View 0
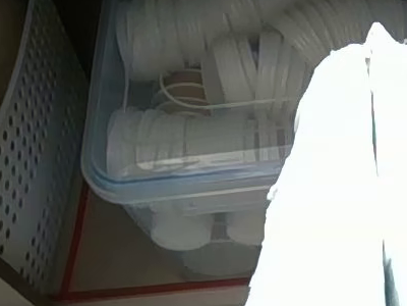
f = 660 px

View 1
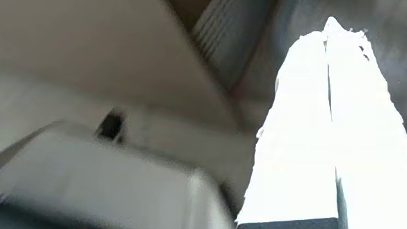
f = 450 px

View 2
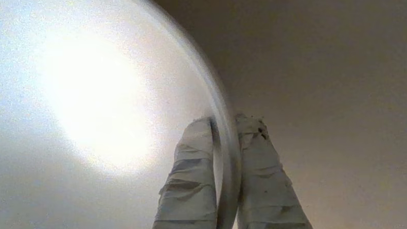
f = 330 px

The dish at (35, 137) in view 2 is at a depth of 0.148 metres.
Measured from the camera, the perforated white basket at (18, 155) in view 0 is 0.674 metres away.
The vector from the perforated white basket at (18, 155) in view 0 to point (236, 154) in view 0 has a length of 0.255 metres.
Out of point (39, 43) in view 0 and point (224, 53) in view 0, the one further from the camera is point (39, 43) in view 0.
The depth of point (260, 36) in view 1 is 0.800 metres.
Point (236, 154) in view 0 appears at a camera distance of 0.519 metres.
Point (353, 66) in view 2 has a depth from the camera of 0.142 metres.
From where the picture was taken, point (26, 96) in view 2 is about 0.144 metres away.
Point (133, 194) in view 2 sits 0.153 metres from the camera.
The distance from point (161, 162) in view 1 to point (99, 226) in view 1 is 0.100 metres.
